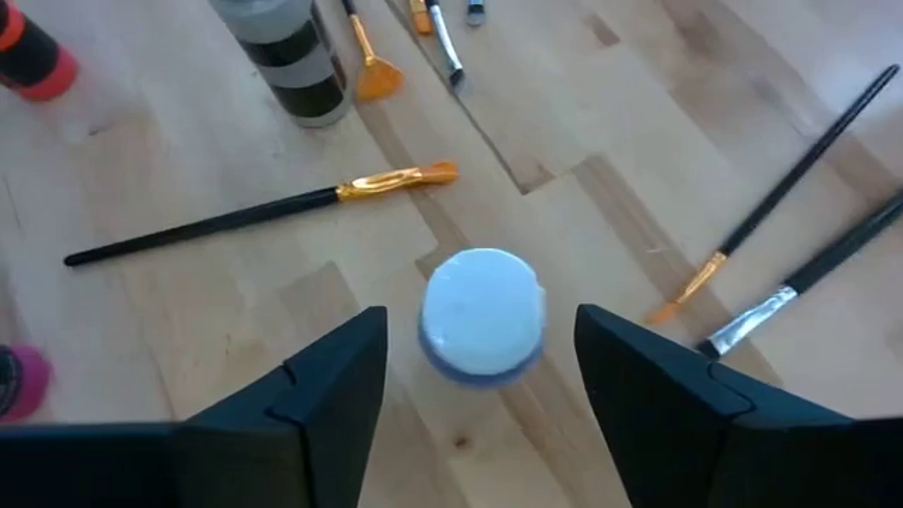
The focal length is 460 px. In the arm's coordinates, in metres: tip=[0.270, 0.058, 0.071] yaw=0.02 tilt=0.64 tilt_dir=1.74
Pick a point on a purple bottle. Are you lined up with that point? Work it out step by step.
Purple bottle: pixel (481, 313)
Where the gripper would land, going straight down: (492, 328)
Error right in the image ≈ -0.002 m
Error up in the image ≈ 0.002 m
Image right, in the arm's axes = (cos(yaw), sin(yaw)) = (cos(0.02), sin(0.02)) = (1.000, 0.020)
Image up, in the arm's axes = (-sin(yaw), cos(yaw)) = (-0.020, 1.000)
Move = error right * image right + error up * image up = -0.002 * (1.000, 0.020) + 0.002 * (-0.020, 1.000) = (-0.002, 0.002) m
Goal = tip + move = (0.270, 0.058) + (-0.002, 0.002) = (0.268, 0.060) m
Length of the move = sqrt((-0.002)^2 + 0.002^2) = 0.003 m
Lined up (within 0.02 m)? 0.003 < 0.02, so yes
